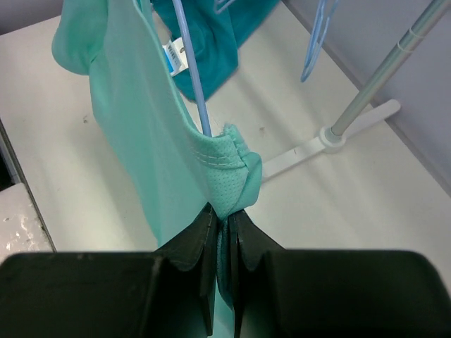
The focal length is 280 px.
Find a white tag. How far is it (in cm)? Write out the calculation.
Position in the image: (174, 49)
Opposite edges: (172, 41), (179, 72)
Size in the image = √((179 − 172)² + (72 − 41)²) = 32 px
Actual size ≈ 7.1 cm
Depth = focal length × actual size ÷ size in the image = 280 × 7.1 ÷ 32 = 62.1 cm
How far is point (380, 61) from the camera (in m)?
0.597
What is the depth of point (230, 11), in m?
0.665
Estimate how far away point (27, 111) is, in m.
0.548
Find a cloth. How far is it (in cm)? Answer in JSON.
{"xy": [204, 165], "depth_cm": 12.4}
